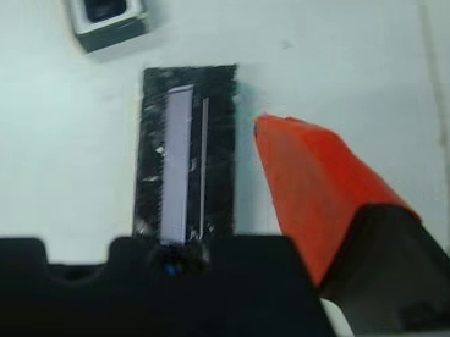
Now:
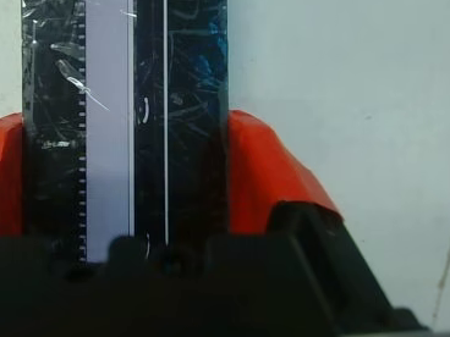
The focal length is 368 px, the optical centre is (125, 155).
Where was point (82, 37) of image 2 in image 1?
[163, 130]
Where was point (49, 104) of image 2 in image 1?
[154, 163]
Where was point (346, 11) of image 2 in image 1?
[327, 79]
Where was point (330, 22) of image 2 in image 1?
[317, 88]
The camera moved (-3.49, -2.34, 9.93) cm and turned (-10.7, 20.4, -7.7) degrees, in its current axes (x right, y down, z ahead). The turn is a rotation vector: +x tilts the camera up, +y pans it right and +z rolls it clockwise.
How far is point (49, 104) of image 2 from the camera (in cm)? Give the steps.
In image 1: (154, 163)
Lens distortion: small
With the camera's turn undone = (154, 163) rotated by (10.7, -20.4, 7.7) degrees = (23, 87)
Shift in x = 23 - 49 = -26 px
Pixels from centre = 23 - 125 = -102 px
Depth = (focal length × move right - pixels from centre × move ahead) / shift = (368 × (-3.49) - (-102) × 9.93) / (-26) = (-1284.32 - (-1012.86)) / (-26) = -271.46 / (-26) = 10.4 cm
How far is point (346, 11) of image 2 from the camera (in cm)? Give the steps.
In image 1: (327, 79)
Lens distortion: small
With the camera's turn undone = (327, 79) rotated by (10.7, -20.4, 7.7) degrees = (196, 35)
Shift in x = 196 - 346 = -150 px
Pixels from centre = 196 - 125 = 71 px
Depth = (focal length × move right - pixels from centre × move ahead) / shift = (368 × (-3.49) - 71 × 9.93) / (-150) = (-1284.32 - 705.03) / (-150) = -1989.35 / (-150) = 13.3 cm
